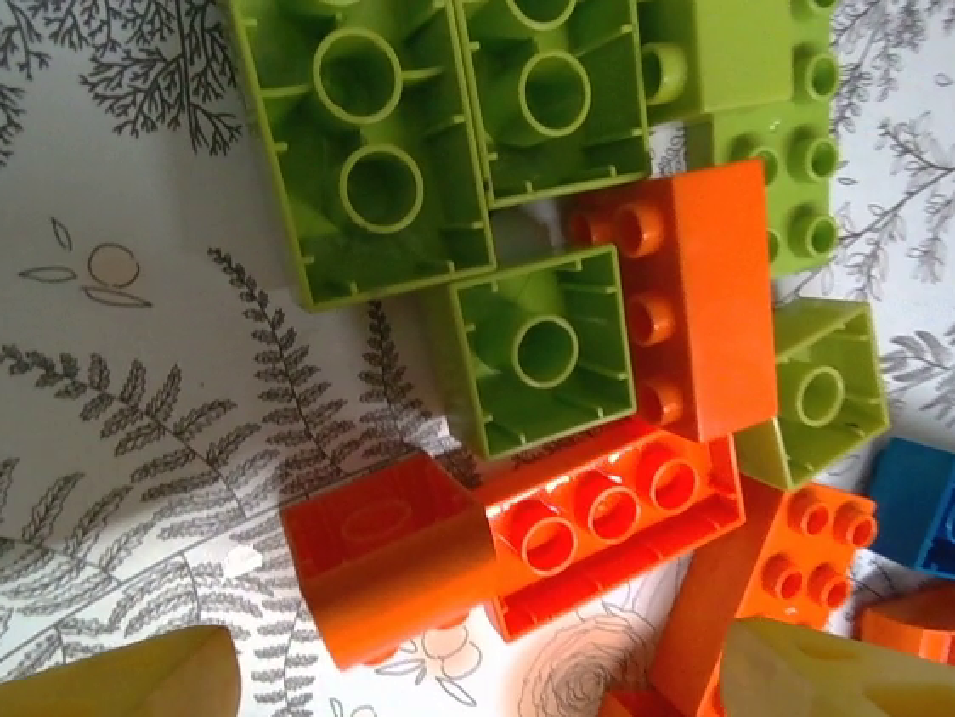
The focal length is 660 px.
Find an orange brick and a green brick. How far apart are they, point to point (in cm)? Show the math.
Orange brick: pixel (588, 517), depth ≈ 13.9 cm
Green brick: pixel (833, 408), depth ≈ 14.5 cm
Difference in the image plane ≈ 6.0 cm
Depth difference = 14.5 - 13.9 = 0.6 cm
Total distance = √(difference in the image plane² + depth difference²) = √(6.0² + 0.6²) = 6.0 cm
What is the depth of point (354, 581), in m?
0.103
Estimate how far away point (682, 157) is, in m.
0.142
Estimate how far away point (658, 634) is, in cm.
17.1
